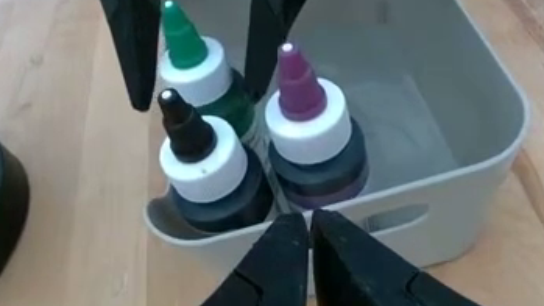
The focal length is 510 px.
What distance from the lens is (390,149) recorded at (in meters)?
0.262

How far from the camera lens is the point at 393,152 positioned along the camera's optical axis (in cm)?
26.0

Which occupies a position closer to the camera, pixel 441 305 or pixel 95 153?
pixel 441 305

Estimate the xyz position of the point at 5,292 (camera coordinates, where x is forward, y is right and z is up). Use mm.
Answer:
(268, -143, -75)

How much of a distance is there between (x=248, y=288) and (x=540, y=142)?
22.2cm

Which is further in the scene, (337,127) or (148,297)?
(148,297)

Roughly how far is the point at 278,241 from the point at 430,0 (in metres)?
0.183

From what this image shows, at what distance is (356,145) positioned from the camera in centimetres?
17.2

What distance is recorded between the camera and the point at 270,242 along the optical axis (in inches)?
3.43

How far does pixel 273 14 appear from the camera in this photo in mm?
186

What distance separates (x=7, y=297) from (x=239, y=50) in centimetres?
19.8

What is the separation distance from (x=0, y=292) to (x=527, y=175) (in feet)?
0.900

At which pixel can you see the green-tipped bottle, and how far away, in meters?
(190, 67), 0.186 meters

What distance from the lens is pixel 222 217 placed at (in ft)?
0.544

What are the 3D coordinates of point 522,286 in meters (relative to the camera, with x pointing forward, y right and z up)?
(0.211, 0.103, -0.054)

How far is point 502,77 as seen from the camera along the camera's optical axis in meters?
0.175

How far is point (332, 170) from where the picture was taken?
16.8cm
